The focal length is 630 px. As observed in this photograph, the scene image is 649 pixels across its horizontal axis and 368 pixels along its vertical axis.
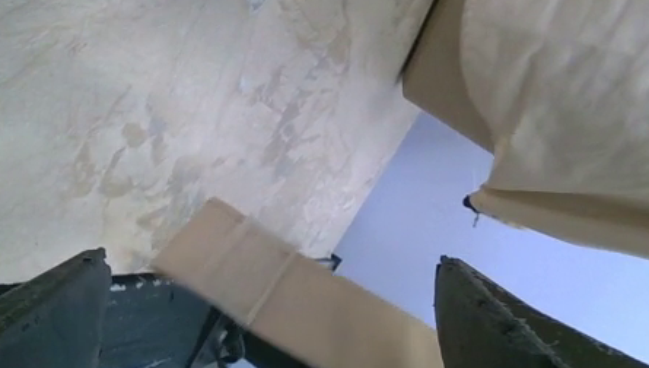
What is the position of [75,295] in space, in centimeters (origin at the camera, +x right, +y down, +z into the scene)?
(-4.9, 2.2, 12.1)

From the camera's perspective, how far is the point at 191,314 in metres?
0.411

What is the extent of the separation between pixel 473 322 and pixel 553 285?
719mm

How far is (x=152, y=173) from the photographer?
0.888 feet

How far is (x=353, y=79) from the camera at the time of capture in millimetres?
458

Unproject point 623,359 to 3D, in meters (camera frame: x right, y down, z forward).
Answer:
(0.042, 0.025, 0.089)

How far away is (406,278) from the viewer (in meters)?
0.819

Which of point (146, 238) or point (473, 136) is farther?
point (473, 136)

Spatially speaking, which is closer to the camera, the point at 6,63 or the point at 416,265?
the point at 6,63

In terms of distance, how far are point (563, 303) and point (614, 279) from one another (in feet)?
0.217

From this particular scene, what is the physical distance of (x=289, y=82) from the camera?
35.0cm

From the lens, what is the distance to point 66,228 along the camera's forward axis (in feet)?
0.774

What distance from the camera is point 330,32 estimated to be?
0.365 meters

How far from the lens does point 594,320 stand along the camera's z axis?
0.768 meters

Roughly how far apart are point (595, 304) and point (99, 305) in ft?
2.445

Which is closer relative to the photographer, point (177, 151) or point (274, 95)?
point (177, 151)

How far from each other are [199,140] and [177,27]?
78 millimetres

